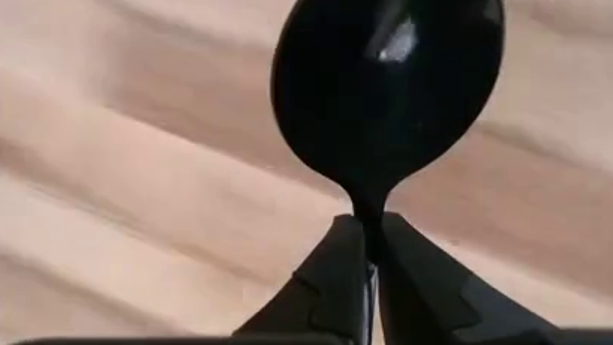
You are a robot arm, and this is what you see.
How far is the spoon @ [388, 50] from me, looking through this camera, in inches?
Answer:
Close to 3.7 in.
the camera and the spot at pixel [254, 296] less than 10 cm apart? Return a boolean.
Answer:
false
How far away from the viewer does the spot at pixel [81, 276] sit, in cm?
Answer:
22.1 cm or so.
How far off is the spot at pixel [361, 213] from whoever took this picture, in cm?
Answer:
Estimated at 10.3 cm.
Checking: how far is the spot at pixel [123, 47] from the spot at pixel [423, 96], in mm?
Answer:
Around 116 mm.
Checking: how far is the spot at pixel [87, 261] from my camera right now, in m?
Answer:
The depth is 0.216 m.
